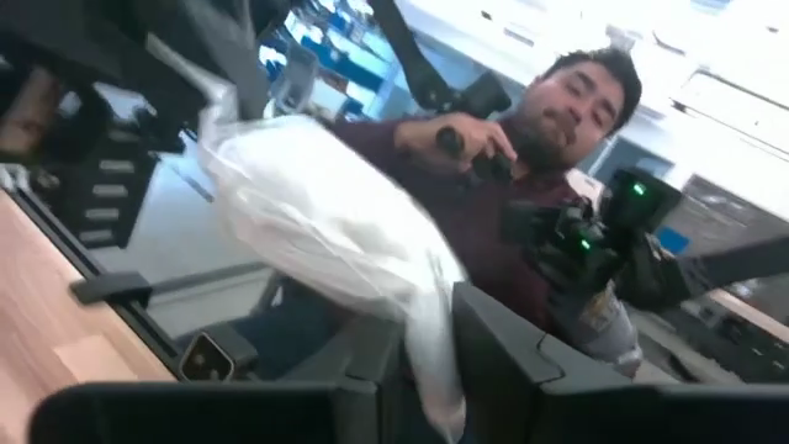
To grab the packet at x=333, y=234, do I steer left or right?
Left
